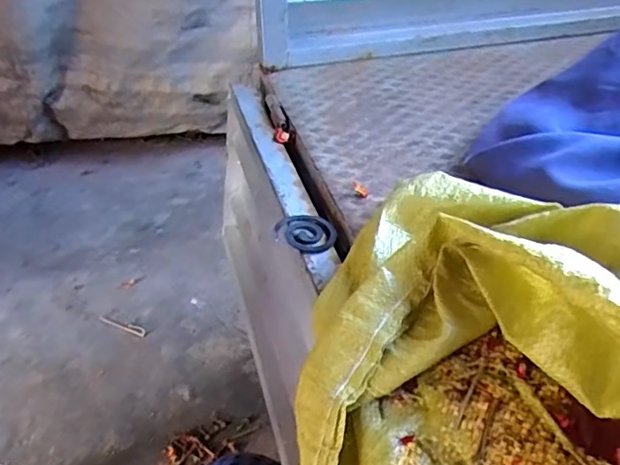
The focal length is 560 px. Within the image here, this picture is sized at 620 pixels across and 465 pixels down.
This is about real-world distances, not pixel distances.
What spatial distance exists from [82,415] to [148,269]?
49.2 cm

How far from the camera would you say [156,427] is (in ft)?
3.58

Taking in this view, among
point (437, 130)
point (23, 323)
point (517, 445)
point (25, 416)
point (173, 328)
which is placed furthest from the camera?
point (23, 323)

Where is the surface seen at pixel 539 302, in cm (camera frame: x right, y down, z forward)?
(17.3, 5.3, 42.5)

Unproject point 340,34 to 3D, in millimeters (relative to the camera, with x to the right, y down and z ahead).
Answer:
(51, -330, 927)

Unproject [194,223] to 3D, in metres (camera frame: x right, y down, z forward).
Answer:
(-0.354, -0.028, 1.699)

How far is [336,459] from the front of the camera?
15.33 inches

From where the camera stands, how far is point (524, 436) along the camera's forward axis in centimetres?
38.1

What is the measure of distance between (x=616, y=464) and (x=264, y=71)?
0.76 m

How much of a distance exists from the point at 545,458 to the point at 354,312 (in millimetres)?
168

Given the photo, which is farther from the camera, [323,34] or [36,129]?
[36,129]

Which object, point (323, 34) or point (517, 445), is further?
point (323, 34)

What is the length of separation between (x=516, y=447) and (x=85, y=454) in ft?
3.00

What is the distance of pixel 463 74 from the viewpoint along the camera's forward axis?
89.6 cm

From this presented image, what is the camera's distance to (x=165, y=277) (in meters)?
1.50

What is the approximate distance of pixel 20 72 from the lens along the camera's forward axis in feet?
7.32

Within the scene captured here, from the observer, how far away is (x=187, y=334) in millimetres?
1291

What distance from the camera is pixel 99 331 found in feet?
4.44

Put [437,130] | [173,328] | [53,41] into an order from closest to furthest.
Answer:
[437,130], [173,328], [53,41]

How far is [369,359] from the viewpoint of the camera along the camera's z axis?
422 millimetres

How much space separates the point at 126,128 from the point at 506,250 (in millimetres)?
2049

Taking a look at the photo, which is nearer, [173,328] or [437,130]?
[437,130]

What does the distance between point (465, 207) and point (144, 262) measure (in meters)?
1.25
